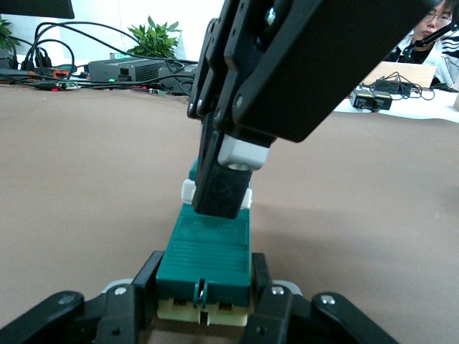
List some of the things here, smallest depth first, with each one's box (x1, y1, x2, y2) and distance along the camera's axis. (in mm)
1. gray metal box: [159, 64, 198, 93], 634 mm
2. gray metal box: [88, 57, 166, 81], 660 mm
3. black power adapter: [373, 80, 413, 97], 952 mm

